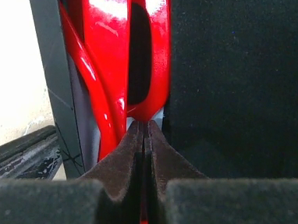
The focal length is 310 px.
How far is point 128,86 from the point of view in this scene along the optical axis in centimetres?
13.0

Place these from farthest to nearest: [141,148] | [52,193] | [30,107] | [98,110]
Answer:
[30,107]
[98,110]
[141,148]
[52,193]

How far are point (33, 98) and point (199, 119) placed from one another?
95 mm

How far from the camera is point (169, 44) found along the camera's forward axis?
12.2 centimetres

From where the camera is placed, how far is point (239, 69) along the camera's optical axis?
0.385 ft

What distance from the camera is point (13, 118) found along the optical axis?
7.19 inches

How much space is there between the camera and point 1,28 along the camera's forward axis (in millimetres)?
154

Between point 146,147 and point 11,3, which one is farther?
point 11,3

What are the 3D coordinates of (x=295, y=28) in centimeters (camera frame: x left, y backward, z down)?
(-5.0, -10.4, -2.9)

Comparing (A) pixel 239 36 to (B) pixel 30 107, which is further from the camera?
(B) pixel 30 107

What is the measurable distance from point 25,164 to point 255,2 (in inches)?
4.59

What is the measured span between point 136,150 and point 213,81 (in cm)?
4.3

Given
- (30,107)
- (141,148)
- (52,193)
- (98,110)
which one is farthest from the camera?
(30,107)

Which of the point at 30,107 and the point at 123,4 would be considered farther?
the point at 30,107

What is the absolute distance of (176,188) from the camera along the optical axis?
3.5 cm

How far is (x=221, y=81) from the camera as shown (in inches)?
4.79

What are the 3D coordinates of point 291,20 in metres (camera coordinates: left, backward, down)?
(-0.049, -0.103, -0.031)

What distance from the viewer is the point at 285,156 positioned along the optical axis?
0.13 m

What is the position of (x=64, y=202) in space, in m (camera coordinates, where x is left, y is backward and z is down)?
(0.009, -0.034, 0.010)

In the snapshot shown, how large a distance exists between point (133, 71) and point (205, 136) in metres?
0.04

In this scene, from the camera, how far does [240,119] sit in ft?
0.42

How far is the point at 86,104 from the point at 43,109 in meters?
0.06
